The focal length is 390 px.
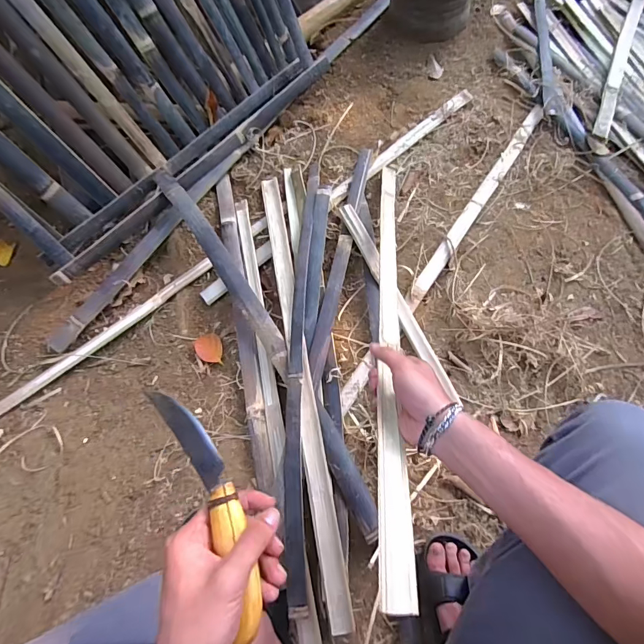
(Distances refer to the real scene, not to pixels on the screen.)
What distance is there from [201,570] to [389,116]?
107.7cm

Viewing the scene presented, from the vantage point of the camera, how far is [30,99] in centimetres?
80.0

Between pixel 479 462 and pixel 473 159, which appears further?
pixel 473 159

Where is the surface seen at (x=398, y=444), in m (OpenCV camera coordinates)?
(0.080, 0.124, 0.408)

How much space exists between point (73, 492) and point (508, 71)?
1427mm

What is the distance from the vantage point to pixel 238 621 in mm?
291

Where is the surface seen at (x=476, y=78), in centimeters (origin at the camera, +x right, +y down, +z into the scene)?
(44.5, -69.8, 104.6)

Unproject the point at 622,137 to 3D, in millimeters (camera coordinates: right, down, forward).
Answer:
(750, -461, 891)

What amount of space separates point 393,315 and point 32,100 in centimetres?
83.9

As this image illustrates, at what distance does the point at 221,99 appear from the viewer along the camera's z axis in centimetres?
100.3

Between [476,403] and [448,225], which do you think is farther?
[448,225]

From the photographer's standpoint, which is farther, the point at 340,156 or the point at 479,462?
the point at 340,156

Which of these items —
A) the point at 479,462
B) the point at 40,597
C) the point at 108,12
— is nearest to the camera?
the point at 479,462

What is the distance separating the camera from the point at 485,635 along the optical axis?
1.258 ft

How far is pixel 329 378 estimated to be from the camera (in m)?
0.747

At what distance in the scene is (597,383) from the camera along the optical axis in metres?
0.714

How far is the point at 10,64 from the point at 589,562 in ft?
3.729

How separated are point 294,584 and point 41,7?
1.091 metres

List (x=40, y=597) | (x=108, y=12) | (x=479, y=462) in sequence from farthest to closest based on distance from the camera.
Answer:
(x=108, y=12) → (x=40, y=597) → (x=479, y=462)

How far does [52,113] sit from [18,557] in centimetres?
83.1

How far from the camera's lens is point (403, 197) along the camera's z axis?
36.58 inches

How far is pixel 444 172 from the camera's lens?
938 mm

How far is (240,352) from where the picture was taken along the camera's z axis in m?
0.815
